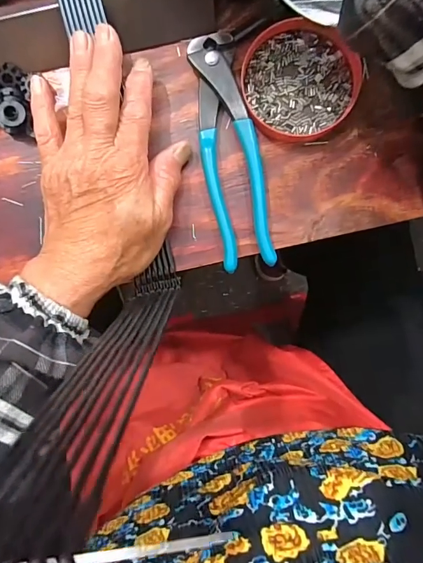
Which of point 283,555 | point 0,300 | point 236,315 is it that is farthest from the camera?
point 236,315

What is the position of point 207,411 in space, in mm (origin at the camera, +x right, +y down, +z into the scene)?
(-6, 148, 459)

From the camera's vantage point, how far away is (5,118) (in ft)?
0.879

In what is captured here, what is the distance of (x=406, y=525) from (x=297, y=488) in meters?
0.047

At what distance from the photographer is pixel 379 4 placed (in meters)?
0.169

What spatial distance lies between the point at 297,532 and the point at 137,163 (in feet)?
0.705

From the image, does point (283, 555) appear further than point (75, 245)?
No

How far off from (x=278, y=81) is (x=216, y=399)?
1.119 feet

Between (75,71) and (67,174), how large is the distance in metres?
0.069

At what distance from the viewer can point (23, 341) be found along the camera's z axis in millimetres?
212

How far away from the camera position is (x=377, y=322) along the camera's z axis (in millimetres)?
508

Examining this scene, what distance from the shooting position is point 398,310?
0.500m

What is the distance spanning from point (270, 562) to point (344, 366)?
0.354 m

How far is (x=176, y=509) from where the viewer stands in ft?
0.752

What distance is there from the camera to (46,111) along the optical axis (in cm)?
26.0

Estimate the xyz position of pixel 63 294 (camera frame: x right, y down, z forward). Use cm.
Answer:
(-9.2, 0.7, 24.1)

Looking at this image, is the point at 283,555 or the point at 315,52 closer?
the point at 283,555

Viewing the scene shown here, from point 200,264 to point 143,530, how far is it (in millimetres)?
166

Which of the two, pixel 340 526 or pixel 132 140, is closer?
pixel 340 526

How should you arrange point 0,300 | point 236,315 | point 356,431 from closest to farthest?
point 0,300
point 356,431
point 236,315

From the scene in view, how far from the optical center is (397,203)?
28.1 cm

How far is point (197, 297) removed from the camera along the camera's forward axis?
107.7 centimetres

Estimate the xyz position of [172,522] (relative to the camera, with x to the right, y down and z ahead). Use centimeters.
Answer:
(-2.2, 13.1, 22.0)
